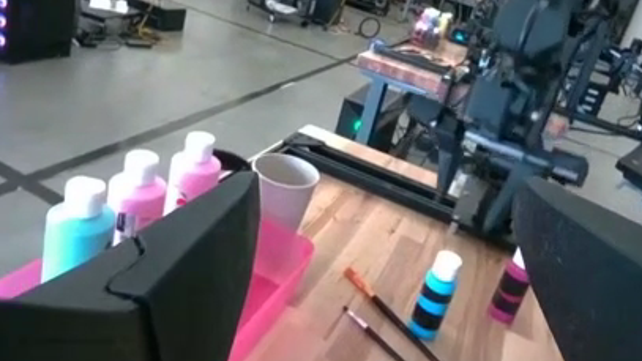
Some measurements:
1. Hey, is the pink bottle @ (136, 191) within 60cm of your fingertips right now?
yes
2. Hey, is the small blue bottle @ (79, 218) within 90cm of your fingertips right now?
yes
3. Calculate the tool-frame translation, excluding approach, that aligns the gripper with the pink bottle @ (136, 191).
18.9cm to the left, then 15.6cm down
